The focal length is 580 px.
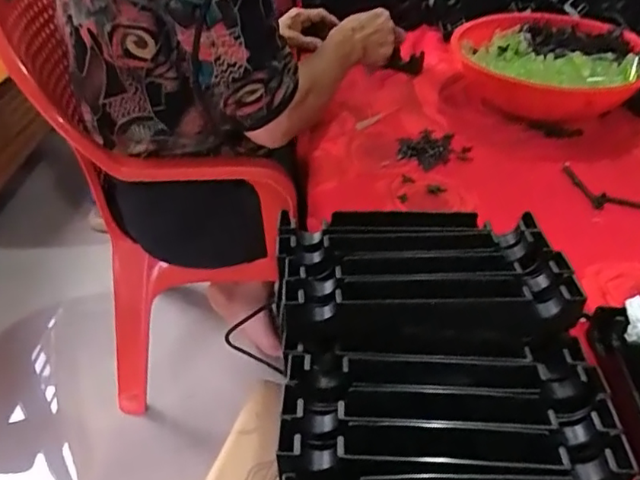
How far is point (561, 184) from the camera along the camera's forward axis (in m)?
0.687

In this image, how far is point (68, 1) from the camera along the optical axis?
66.9 centimetres

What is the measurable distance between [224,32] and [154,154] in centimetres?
17.6

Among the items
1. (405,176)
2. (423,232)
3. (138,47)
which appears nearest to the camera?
(423,232)

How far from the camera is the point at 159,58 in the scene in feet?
2.127

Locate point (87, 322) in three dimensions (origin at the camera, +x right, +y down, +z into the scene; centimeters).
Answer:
(-52.1, 18.6, 129.1)

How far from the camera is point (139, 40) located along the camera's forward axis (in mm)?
622

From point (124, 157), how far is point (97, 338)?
749 millimetres

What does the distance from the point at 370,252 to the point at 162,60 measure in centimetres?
37.6

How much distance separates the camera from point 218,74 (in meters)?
0.638

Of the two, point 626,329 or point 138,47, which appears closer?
point 626,329

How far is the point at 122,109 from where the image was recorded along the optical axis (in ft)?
2.303

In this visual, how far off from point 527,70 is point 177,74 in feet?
1.574

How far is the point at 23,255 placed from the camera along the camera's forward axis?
130.0 cm

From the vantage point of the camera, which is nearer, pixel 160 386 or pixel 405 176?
pixel 405 176

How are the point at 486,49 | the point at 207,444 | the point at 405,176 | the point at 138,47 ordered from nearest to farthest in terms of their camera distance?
the point at 138,47 → the point at 405,176 → the point at 486,49 → the point at 207,444

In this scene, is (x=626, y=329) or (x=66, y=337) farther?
(x=66, y=337)

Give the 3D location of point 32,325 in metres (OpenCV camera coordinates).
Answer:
(-0.643, 0.192, 1.280)

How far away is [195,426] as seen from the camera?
39.73 inches

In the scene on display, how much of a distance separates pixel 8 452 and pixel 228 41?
52.09 inches

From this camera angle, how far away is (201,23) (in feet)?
2.036

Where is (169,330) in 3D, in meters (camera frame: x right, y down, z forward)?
(-0.281, 0.168, 1.077)

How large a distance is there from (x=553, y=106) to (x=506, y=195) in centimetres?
19.0
